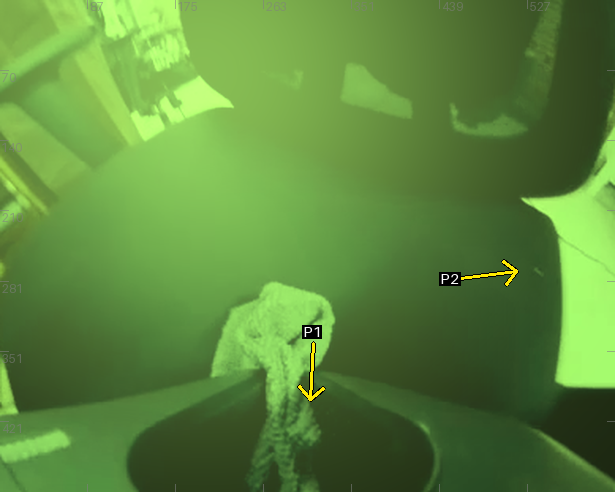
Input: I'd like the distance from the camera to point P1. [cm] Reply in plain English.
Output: 7.5 cm.
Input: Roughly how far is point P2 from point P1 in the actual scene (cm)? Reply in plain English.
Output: Close to 16.6 cm.
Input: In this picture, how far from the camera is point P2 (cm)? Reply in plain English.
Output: Estimated at 14.1 cm.
